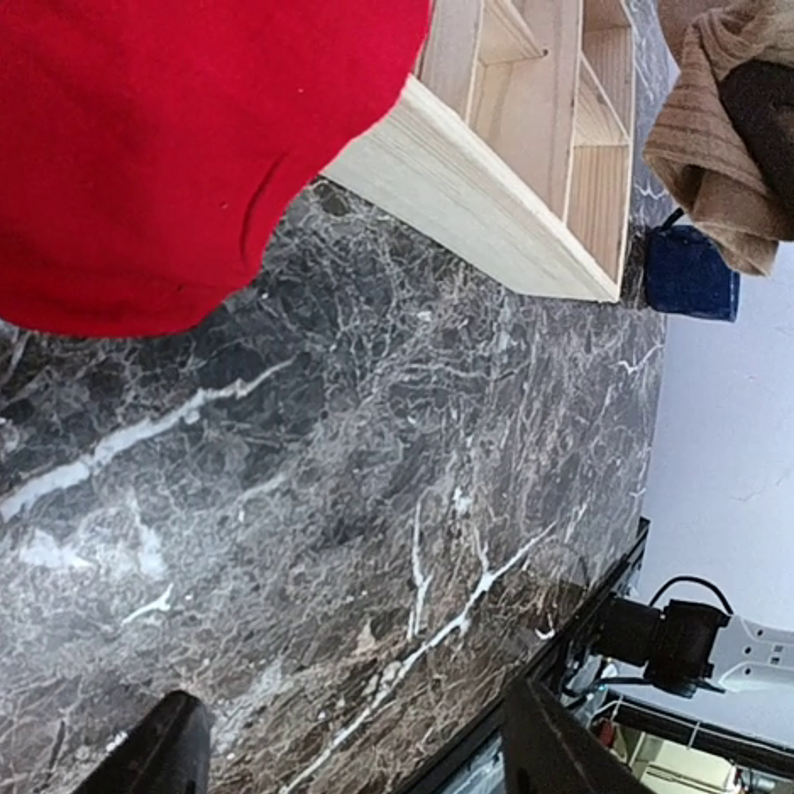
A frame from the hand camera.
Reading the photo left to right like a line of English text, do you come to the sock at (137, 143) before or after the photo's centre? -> before
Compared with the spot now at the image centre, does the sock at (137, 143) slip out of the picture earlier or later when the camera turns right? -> earlier
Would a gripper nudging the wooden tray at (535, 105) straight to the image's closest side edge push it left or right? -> right
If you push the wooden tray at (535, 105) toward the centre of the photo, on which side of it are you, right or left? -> right
